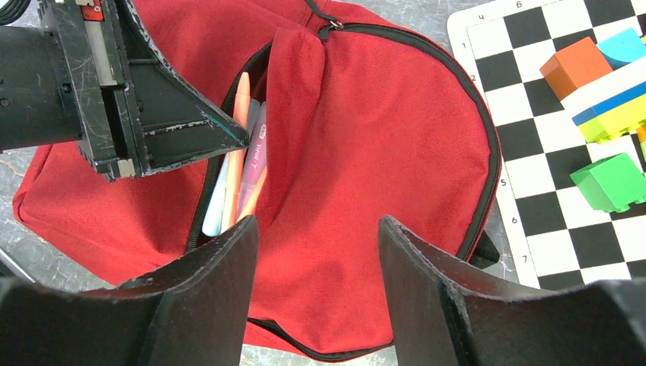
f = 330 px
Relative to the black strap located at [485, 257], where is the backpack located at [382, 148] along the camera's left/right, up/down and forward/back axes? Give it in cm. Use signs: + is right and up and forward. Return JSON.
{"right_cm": -9.9, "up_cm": 10.0, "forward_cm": -1.7}
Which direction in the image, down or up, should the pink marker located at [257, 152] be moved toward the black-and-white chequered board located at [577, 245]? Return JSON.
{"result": "down"}
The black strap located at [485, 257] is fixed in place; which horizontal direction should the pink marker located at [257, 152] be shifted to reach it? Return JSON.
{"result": "right"}
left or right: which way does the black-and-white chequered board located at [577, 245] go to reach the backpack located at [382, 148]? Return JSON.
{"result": "left"}
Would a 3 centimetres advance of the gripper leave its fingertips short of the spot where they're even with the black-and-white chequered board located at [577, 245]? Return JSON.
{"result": true}
